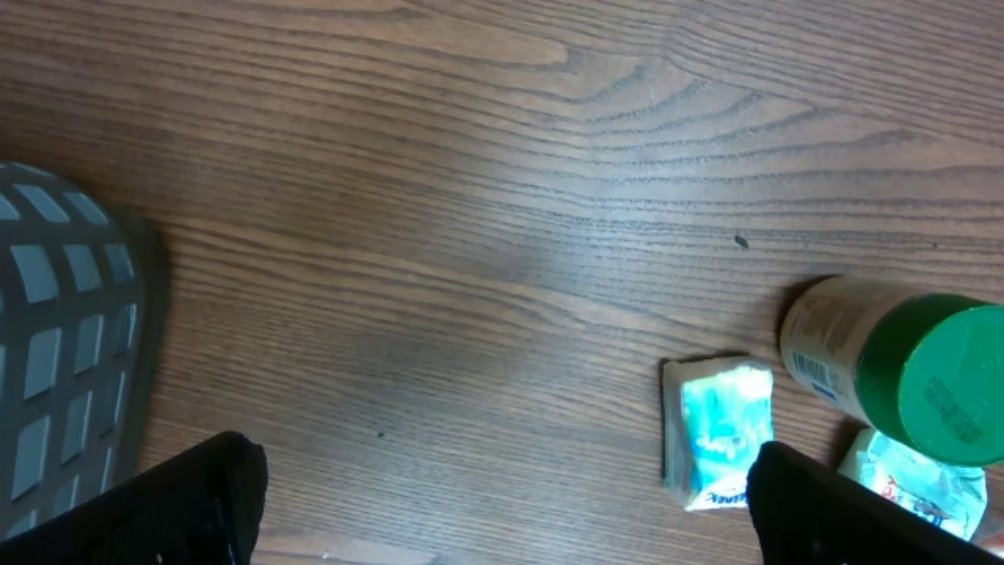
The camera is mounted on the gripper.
In terms of the image's left and right, which way does the jar go to reach the snack packet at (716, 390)?
=> left
Does the width of the snack packet exceed 10 cm? Write 1 for yes and 0 for no.
=> 0
